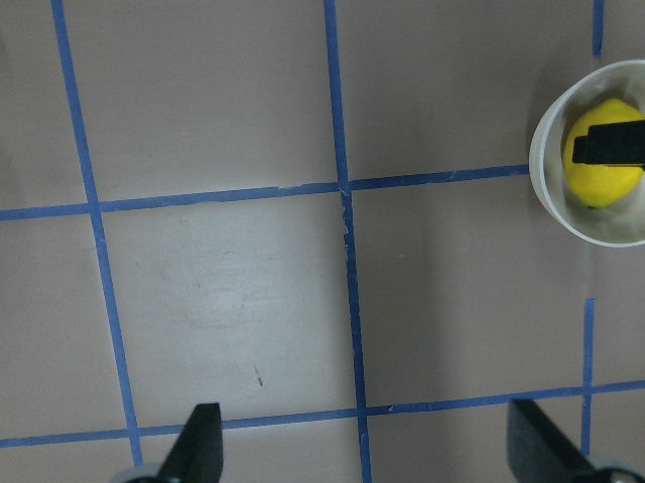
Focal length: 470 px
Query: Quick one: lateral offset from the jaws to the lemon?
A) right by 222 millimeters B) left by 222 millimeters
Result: A) right by 222 millimeters
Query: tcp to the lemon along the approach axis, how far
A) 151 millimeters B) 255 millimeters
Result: B) 255 millimeters
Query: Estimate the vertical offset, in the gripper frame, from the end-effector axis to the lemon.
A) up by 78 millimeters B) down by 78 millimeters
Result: A) up by 78 millimeters
